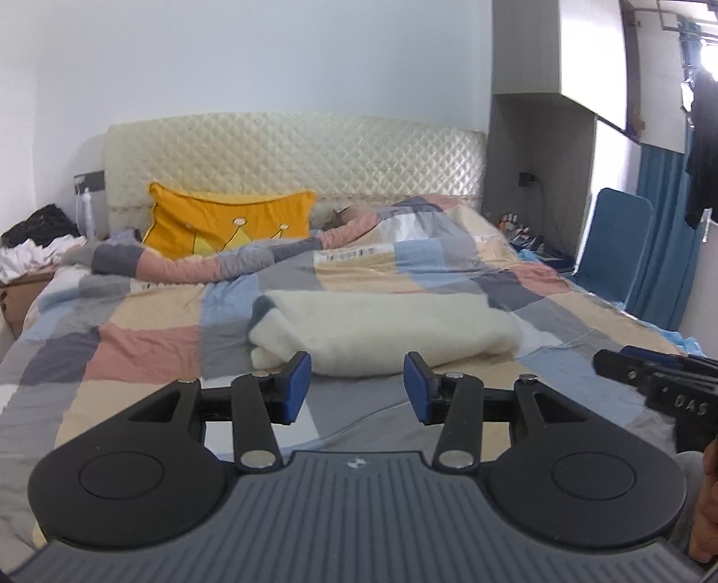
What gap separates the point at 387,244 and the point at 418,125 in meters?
0.753

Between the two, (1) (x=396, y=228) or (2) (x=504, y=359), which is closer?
(2) (x=504, y=359)

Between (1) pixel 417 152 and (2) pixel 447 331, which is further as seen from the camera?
(1) pixel 417 152

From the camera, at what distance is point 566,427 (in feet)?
0.210

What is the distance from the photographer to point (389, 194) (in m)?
1.482

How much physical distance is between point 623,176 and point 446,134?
1.226 m

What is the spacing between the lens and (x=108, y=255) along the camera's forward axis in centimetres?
74.6

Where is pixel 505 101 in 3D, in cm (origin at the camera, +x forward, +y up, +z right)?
(154.3, 102.2, 81.5)

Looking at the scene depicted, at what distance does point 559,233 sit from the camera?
166.3 cm

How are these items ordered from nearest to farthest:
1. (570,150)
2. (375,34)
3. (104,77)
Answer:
(104,77), (375,34), (570,150)

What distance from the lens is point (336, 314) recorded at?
63.1cm

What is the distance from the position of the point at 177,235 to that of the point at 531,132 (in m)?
1.920

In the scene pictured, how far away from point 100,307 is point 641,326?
148.3cm

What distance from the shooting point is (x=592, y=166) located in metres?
1.380

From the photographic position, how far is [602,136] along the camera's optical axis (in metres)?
1.339

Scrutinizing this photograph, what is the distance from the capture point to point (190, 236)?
104.1 centimetres

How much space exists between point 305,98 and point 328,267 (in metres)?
0.858

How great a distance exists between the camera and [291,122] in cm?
124.8

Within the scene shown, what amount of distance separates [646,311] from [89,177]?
3.101 meters

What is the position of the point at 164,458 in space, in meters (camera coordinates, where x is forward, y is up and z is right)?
(0.055, -0.036, -0.041)

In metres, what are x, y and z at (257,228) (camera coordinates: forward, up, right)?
(1.143, 0.202, -0.354)

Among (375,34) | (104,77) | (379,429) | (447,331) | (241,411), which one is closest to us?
(241,411)

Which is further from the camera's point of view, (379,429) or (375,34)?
(375,34)
